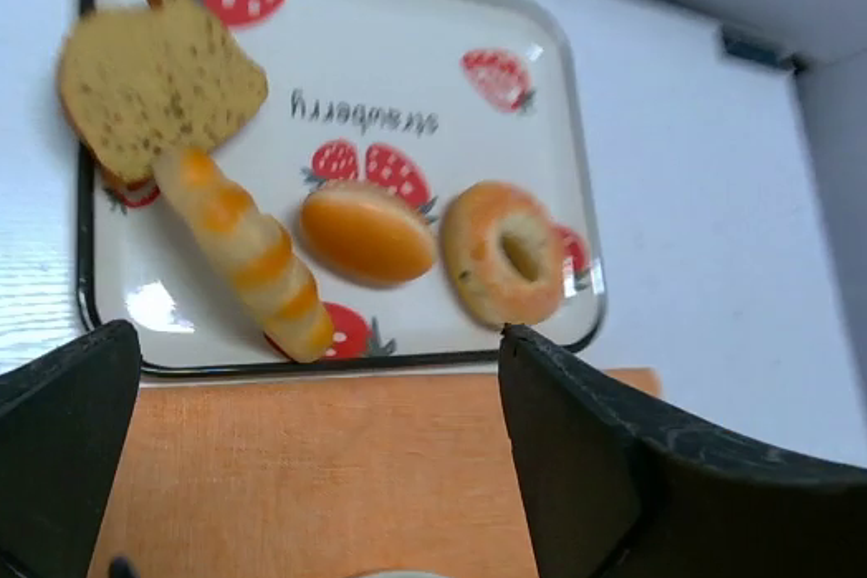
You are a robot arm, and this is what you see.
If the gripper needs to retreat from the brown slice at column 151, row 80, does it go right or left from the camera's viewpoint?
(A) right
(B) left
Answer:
A
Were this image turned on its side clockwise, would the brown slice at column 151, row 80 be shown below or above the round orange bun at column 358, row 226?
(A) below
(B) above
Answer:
B
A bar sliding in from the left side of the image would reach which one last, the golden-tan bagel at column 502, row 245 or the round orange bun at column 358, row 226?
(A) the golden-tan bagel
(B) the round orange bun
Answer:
A
